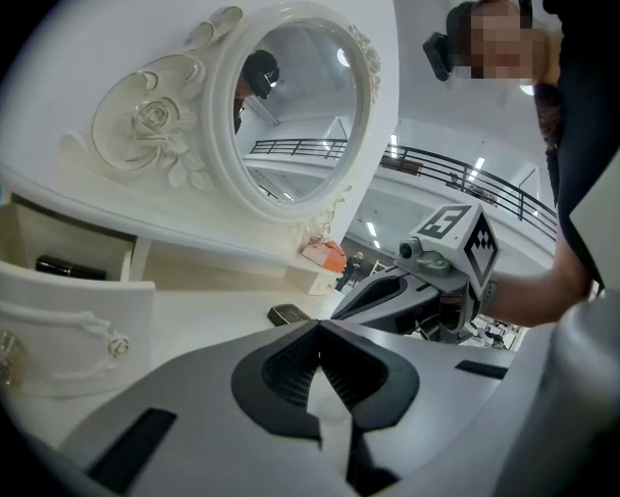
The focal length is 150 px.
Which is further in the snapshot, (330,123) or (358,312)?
(330,123)

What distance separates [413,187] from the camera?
2381 millimetres

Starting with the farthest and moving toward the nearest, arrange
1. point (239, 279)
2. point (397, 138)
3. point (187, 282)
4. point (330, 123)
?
1. point (330, 123)
2. point (397, 138)
3. point (239, 279)
4. point (187, 282)

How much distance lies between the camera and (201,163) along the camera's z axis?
0.653 ft

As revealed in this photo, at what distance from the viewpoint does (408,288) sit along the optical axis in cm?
13.3

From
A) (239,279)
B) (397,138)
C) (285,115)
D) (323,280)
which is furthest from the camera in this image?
(285,115)

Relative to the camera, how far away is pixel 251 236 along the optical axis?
0.341m

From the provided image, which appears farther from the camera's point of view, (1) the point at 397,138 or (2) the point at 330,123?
(2) the point at 330,123

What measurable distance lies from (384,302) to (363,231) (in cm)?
483.5

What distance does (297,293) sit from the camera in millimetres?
416

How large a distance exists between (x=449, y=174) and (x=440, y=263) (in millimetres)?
3667

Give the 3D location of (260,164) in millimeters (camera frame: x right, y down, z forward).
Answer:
(-1829, -3052, 5103)

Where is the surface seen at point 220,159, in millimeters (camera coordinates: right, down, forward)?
(-145, -142, 209)

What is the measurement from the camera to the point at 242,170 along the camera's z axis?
243mm

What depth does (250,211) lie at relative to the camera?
0.989 feet

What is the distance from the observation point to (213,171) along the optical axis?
217 millimetres

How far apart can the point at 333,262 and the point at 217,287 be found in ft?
1.112

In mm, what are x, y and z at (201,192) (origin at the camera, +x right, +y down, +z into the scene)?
(-181, -92, 219)

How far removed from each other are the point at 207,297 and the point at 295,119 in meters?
6.544

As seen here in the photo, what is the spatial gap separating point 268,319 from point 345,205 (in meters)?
0.531

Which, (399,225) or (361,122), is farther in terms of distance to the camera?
(399,225)

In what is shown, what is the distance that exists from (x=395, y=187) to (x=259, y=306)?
3.177 meters

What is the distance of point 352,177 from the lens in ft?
1.796
